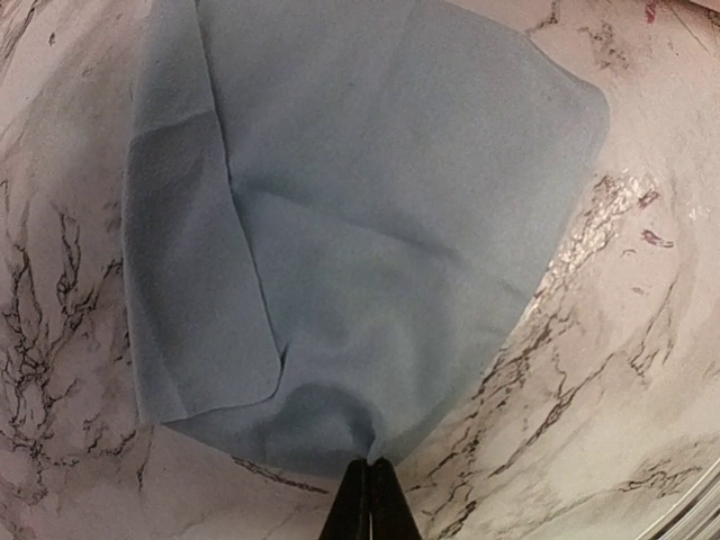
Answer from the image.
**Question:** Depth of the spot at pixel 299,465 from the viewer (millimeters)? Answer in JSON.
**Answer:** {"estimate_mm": 95}

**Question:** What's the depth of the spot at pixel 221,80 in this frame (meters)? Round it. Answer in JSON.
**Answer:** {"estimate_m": 0.08}

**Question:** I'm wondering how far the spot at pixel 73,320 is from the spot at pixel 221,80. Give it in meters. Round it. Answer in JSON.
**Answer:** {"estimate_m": 0.08}

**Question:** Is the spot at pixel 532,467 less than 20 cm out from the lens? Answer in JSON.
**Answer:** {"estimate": true}

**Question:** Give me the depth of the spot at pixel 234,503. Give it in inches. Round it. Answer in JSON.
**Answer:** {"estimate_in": 4}

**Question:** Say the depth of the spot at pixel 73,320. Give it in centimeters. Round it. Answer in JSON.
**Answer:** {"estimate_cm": 9}

